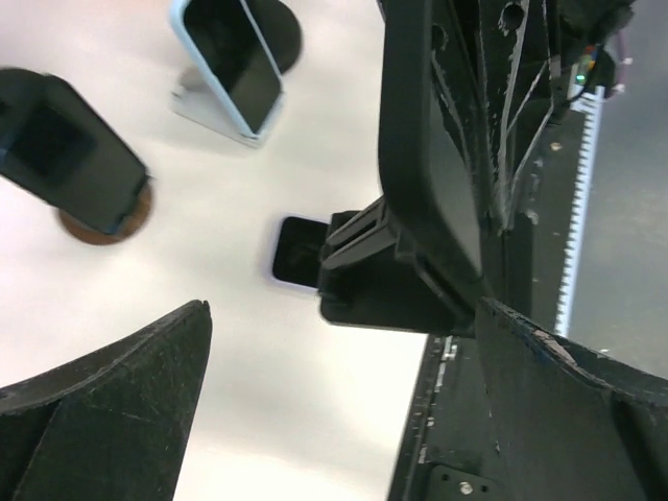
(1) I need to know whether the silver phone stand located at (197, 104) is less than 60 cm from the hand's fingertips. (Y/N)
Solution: Y
